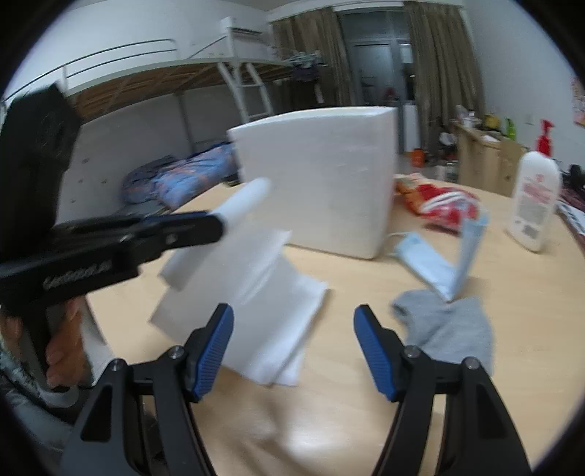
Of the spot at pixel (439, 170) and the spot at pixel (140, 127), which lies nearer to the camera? the spot at pixel (140, 127)
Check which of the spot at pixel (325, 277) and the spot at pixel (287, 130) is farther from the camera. the spot at pixel (325, 277)
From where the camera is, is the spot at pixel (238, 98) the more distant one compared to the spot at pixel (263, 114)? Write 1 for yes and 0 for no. 0
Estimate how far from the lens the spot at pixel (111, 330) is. 0.21m
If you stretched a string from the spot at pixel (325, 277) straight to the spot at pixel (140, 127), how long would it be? 2.53m
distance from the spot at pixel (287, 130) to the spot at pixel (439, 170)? 2.62m
